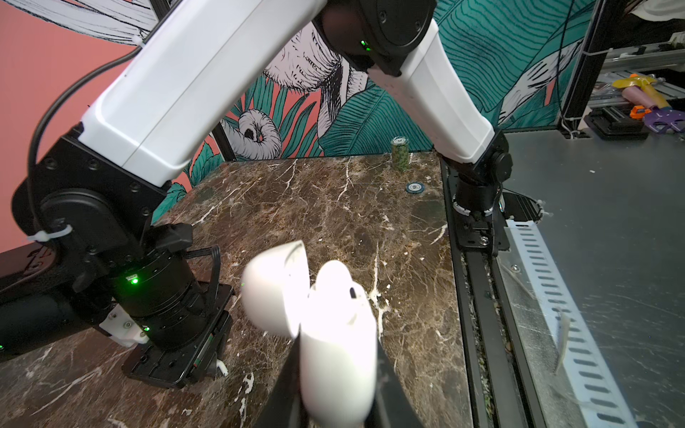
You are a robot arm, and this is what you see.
Estimate how far from the lens the point at (195, 114) is. (in centimeters)
15.9
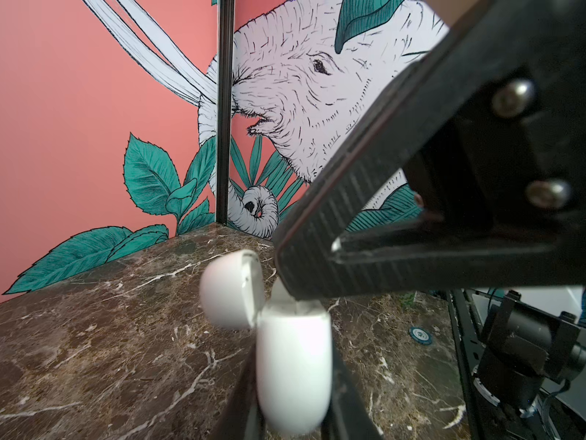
Estimate how far from the lens the point at (4, 341) is. (in centimeters)
35.7
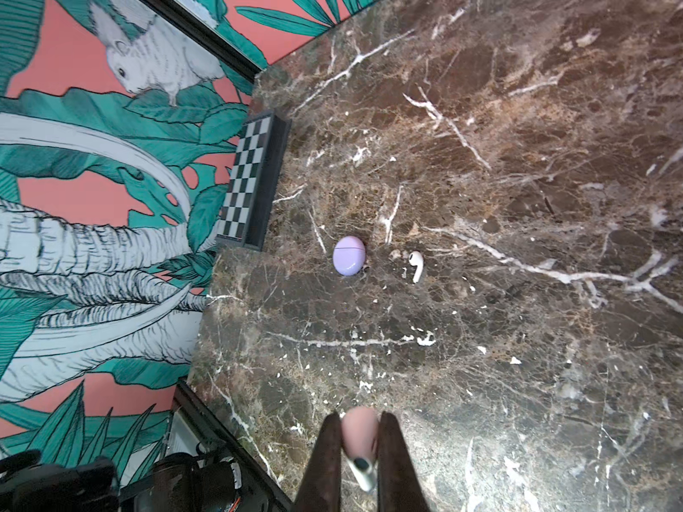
Estimate how far from the lens the point at (415, 19) is. (in centimeters)
40.2
